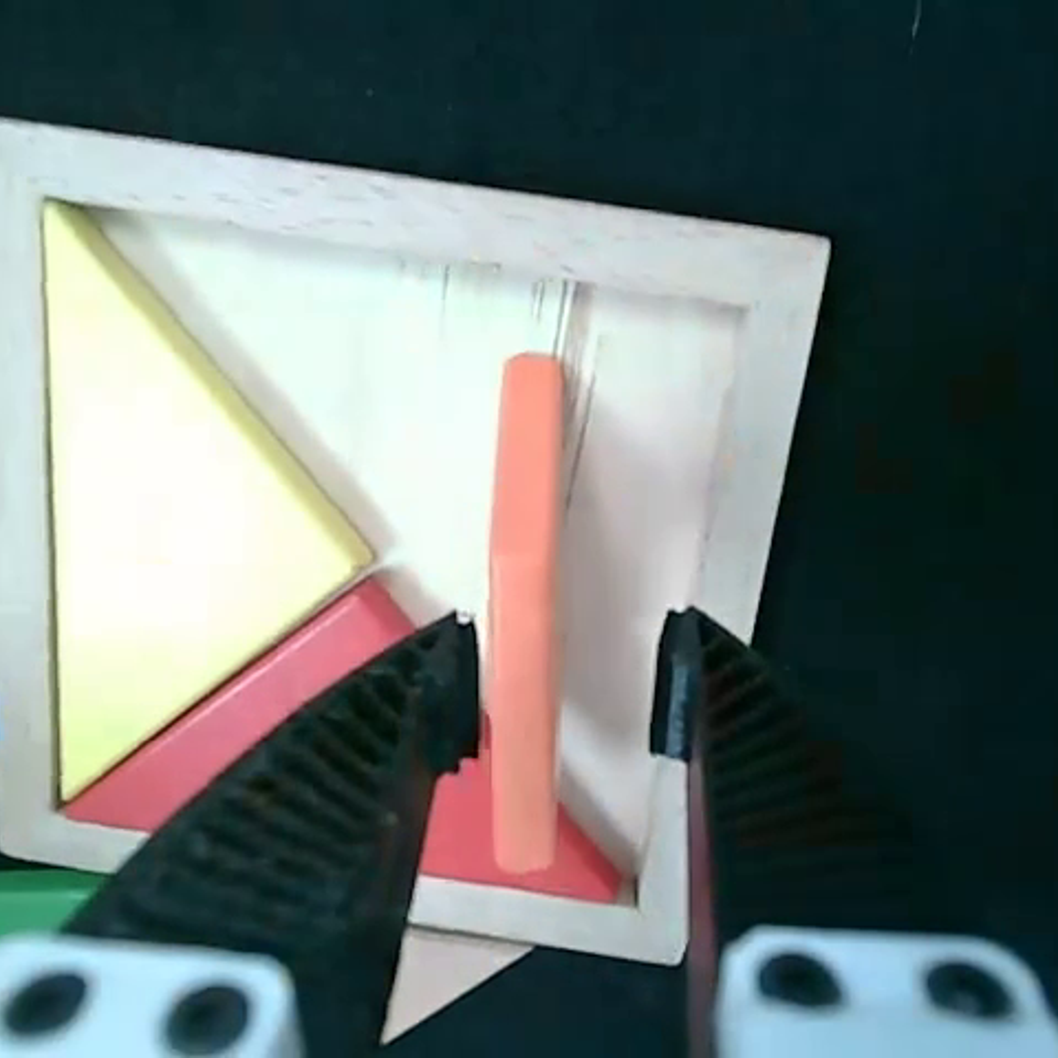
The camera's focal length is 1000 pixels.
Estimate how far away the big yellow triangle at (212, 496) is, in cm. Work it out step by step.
True size ≈ 4.3 cm
Edge pixels: (49, 502), (322, 493)
Size in the image = √((322 - 49)² + (502 - 493)²) = 273 px
Distance = focal length · true size / size in the image = 1000 · 4.3 / 273 = 15.8 cm
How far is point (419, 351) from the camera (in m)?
0.151
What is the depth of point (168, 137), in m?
0.148
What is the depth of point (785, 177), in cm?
14.1
